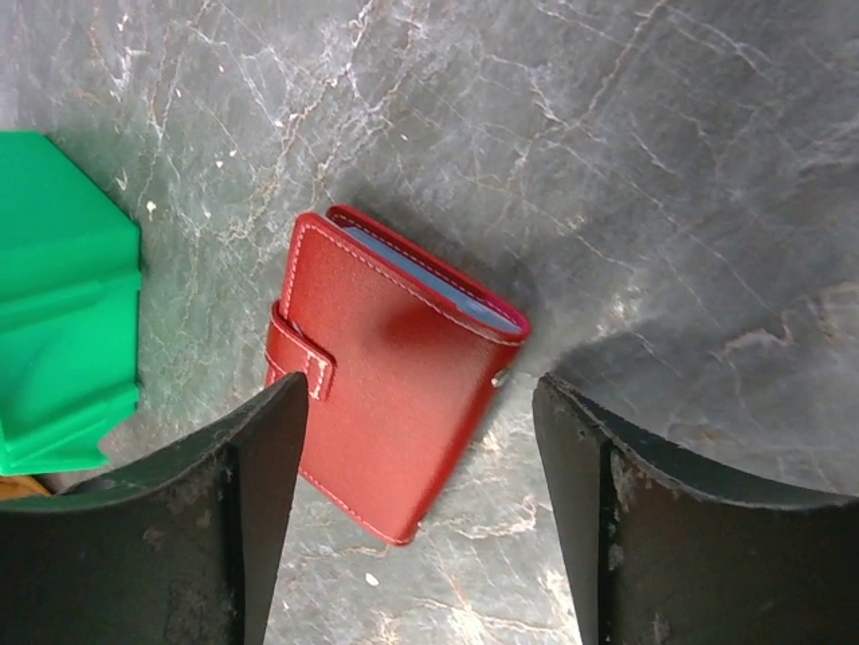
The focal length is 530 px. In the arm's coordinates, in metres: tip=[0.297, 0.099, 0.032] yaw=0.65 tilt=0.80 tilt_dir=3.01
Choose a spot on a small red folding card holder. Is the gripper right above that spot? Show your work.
Small red folding card holder: pixel (404, 362)
Spot straight below the gripper: (431, 379)
Error right in the picture ≈ -0.008 m
Error up in the picture ≈ 0.004 m
Picture right, in the arm's axes = (cos(yaw), sin(yaw)) = (cos(0.65), sin(0.65)) = (0.796, 0.605)
Picture up, in the arm's axes = (-sin(yaw), cos(yaw)) = (-0.605, 0.796)
Move = error right * picture right + error up * picture up = -0.008 * (0.796, 0.605) + 0.004 * (-0.605, 0.796) = (-0.009, -0.002) m
Goal = tip + move = (0.297, 0.099) + (-0.009, -0.002) = (0.288, 0.097) m
Distance to move = sqrt((-0.009)^2 + (-0.002)^2) = 0.009 m
Lined up (within 0.02 m)? 0.009 < 0.02, so yes
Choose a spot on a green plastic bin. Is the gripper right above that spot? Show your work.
Green plastic bin: pixel (70, 247)
Spot straight below the gripper: (431, 379)
Error right in the picture ≈ -0.183 m
Error up in the picture ≈ 0.021 m
Picture right, in the arm's axes = (cos(yaw), sin(yaw)) = (cos(0.65), sin(0.65)) = (0.796, 0.605)
Picture up, in the arm's axes = (-sin(yaw), cos(yaw)) = (-0.605, 0.796)
Move = error right * picture right + error up * picture up = -0.183 * (0.796, 0.605) + 0.021 * (-0.605, 0.796) = (-0.158, -0.094) m
Goal = tip + move = (0.297, 0.099) + (-0.158, -0.094) = (0.139, 0.005) m
Distance to move = sqrt((-0.158)^2 + (-0.094)^2) = 0.184 m
Lined up (within 0.02 m)? 0.184 >= 0.02, so no
